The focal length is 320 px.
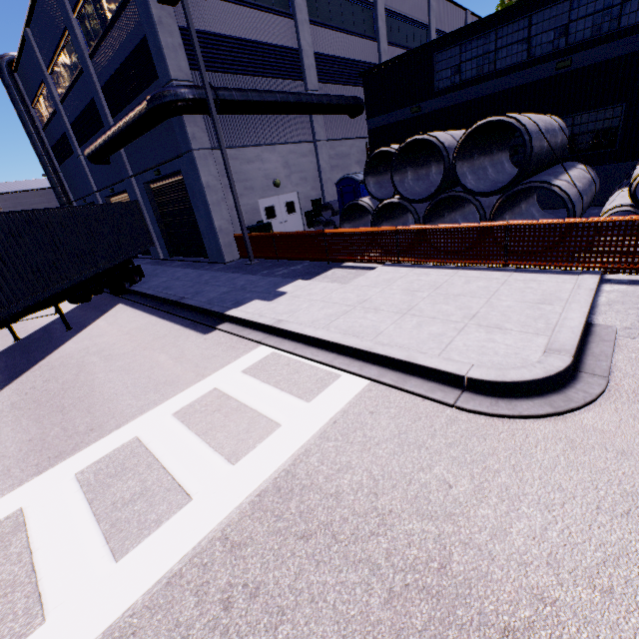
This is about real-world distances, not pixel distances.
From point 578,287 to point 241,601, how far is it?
747 centimetres

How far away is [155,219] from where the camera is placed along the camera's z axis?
19.7 metres

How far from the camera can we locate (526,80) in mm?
13016

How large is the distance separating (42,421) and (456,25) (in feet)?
136

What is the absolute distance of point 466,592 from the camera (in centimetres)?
248

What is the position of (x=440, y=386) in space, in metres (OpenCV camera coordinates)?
(1.76, 0.98, 4.64)

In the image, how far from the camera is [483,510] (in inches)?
119

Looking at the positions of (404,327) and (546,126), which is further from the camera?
(546,126)

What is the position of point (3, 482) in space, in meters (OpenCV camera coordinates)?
(-4.45, 2.30, 4.50)

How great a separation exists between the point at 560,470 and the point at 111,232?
53.3 feet

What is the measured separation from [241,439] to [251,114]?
50.2 ft

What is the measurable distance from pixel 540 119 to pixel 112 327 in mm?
14715

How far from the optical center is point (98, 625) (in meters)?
2.71

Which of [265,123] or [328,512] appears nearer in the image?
[328,512]

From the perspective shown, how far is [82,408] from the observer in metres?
5.95

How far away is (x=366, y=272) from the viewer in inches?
409

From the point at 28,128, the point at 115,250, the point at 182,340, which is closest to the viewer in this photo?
the point at 182,340

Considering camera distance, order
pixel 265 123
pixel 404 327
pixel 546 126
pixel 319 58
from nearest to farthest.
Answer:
1. pixel 404 327
2. pixel 546 126
3. pixel 265 123
4. pixel 319 58

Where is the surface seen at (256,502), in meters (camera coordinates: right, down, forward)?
(-0.70, 2.02, 3.52)

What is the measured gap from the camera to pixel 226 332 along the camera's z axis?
8.08m

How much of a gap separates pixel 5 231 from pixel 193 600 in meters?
10.4

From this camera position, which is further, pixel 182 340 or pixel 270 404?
pixel 182 340

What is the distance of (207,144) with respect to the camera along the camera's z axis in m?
14.3
